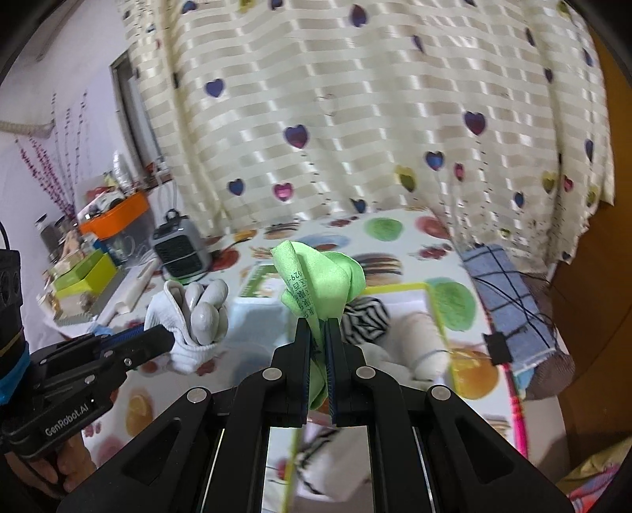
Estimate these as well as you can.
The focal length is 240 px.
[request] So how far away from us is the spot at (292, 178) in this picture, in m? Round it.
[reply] Estimated at 0.59 meters.
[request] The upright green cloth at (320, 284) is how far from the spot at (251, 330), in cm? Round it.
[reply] About 19 centimeters.
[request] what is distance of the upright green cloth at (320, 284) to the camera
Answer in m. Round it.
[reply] That's 0.12 meters.
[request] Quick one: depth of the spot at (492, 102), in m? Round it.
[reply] 0.37 meters from the camera.
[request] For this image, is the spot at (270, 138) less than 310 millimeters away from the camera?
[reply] no
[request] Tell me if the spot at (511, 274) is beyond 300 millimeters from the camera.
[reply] yes
